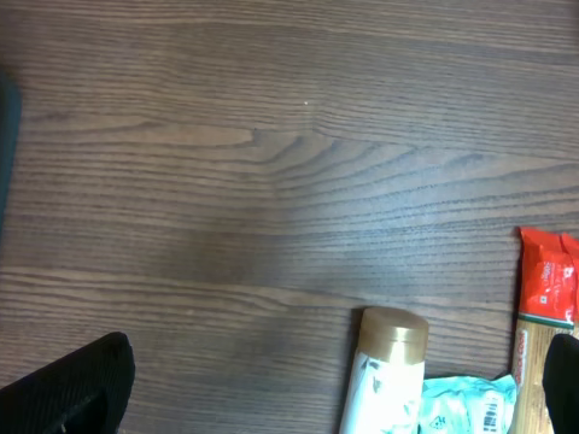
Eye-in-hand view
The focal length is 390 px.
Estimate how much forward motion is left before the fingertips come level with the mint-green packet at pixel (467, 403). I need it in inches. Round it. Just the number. 5
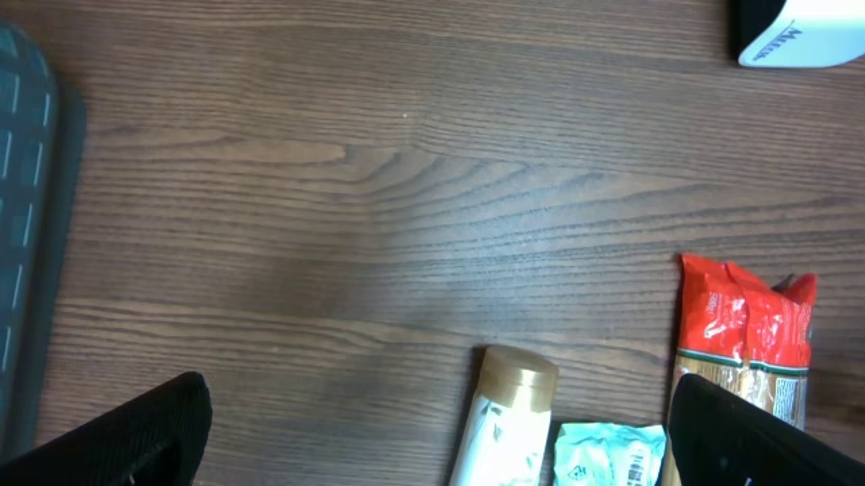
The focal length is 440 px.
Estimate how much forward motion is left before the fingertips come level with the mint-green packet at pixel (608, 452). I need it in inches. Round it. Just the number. 5
